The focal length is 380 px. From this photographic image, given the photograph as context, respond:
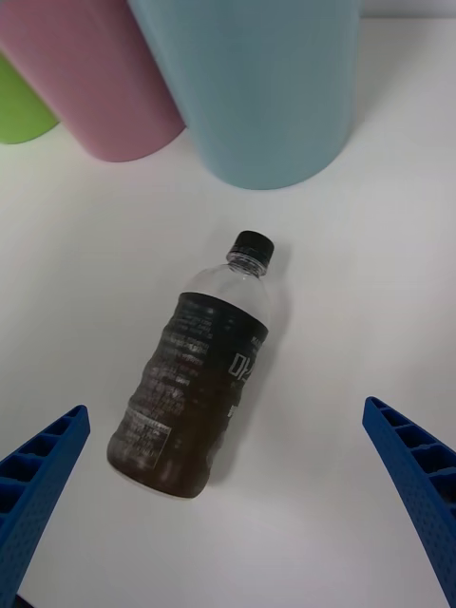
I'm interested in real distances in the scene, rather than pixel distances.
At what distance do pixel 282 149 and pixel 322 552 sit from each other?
0.294 m

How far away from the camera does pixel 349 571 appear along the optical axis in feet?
0.767

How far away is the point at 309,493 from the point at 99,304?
0.241 metres

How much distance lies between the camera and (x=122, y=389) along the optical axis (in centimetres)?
31.7

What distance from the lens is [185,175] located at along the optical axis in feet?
1.252

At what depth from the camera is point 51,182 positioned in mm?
431

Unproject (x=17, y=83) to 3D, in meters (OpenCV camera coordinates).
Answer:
(-0.228, -0.247, 0.407)

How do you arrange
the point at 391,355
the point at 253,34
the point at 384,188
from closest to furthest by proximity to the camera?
the point at 253,34, the point at 391,355, the point at 384,188

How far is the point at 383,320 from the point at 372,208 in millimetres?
100

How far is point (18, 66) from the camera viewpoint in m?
0.323

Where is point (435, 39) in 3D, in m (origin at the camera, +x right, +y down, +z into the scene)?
(0.205, -0.259, 0.358)

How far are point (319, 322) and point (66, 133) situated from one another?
0.388m

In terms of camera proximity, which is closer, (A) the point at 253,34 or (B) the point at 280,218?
(A) the point at 253,34

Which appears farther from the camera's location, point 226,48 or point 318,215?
point 318,215

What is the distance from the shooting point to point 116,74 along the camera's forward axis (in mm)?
323

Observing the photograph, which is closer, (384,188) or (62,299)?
(384,188)

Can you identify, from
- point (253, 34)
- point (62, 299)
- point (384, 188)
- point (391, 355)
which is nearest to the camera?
point (253, 34)

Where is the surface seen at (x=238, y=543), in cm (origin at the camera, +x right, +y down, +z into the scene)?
(1.0, 16.4, 25.5)

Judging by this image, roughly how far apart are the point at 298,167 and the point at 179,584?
13.20 inches

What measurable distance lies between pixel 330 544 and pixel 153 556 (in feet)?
0.411

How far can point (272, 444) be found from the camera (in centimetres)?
27.2

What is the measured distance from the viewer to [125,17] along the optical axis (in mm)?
295

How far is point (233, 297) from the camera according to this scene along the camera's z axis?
25.1 cm
